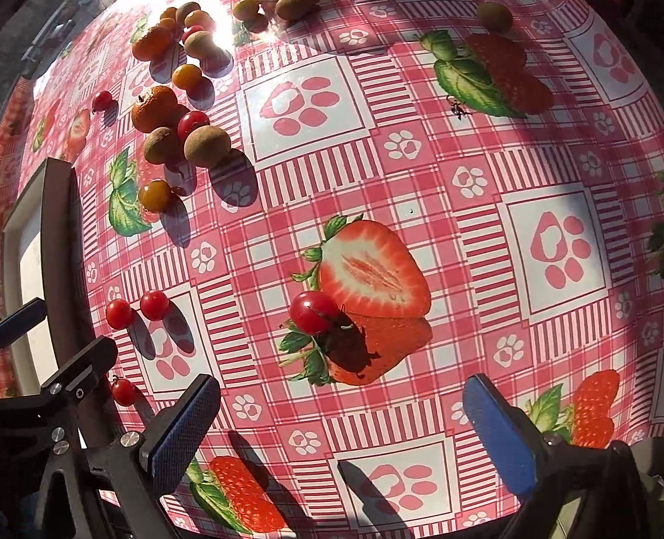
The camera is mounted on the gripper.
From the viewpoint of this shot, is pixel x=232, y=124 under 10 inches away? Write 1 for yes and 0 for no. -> 1
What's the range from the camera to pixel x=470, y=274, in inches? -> Approx. 5 inches
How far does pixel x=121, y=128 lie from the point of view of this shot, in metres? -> Approx. 0.18 metres
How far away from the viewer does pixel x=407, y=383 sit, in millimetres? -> Approx. 141 millimetres
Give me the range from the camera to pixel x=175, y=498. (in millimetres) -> Approx. 167 millimetres
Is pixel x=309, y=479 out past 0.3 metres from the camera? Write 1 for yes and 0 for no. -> 0
